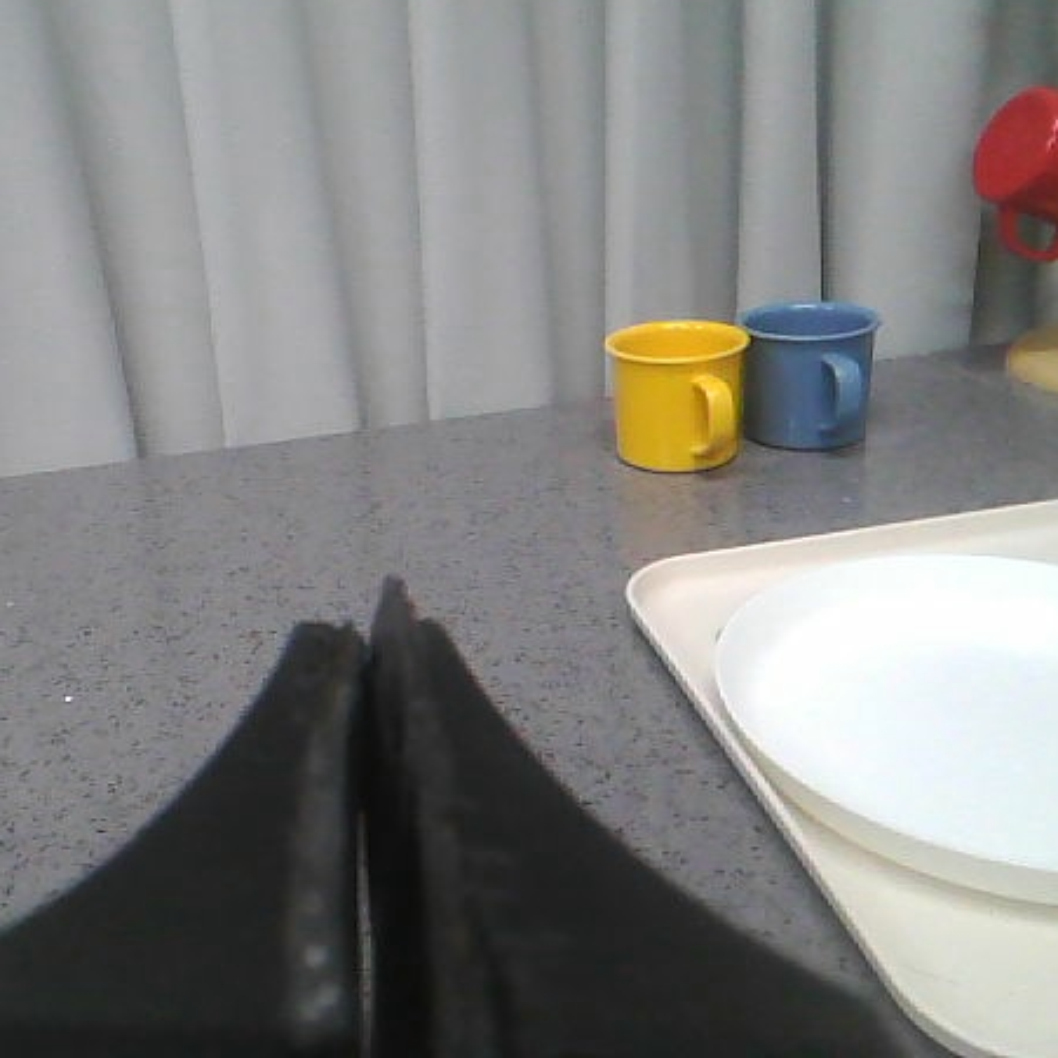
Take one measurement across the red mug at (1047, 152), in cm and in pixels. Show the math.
Actual size ≈ 10.2 cm
Opposite edges: (1047, 87), (1047, 259)
Apparent size = 259 − 87 = 172 px
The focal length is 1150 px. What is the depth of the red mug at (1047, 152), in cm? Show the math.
Distance from the camera = focal length × actual size / apparent size = 1150 × 10.2 / 172 = 68.2 cm
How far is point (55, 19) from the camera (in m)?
0.68
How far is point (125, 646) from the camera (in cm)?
52.1
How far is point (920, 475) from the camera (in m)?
0.62
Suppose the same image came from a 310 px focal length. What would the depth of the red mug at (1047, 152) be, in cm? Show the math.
Distance from the camera = focal length × actual size / apparent size = 310 × 10.2 / 172 = 18.4 cm
